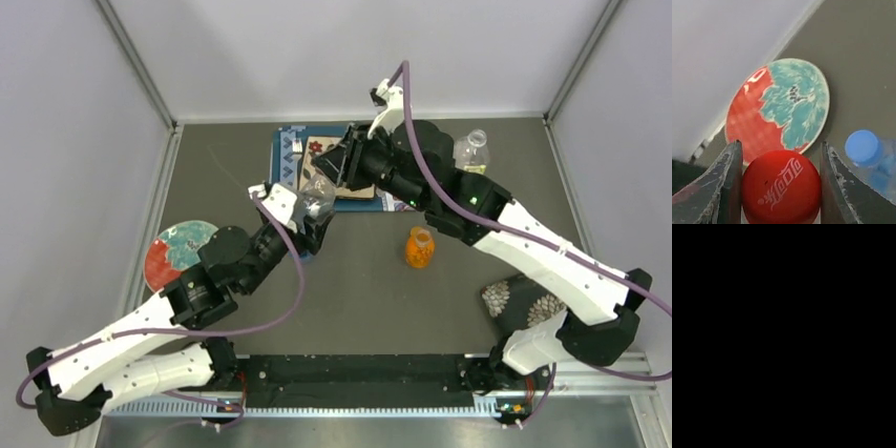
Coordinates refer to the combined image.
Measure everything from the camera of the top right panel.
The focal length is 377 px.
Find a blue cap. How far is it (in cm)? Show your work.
Position in the image: (861, 144)
Edges: (844, 147), (883, 147)
Span in the image = 883 − 844 = 39 px
Physical span ≈ 3.6 cm
Depth = focal length × physical span ÷ span in the image = 377 × 3.6 ÷ 39 = 34.8 cm
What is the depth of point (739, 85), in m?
0.83
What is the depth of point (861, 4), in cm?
73.1
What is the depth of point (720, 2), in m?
0.72
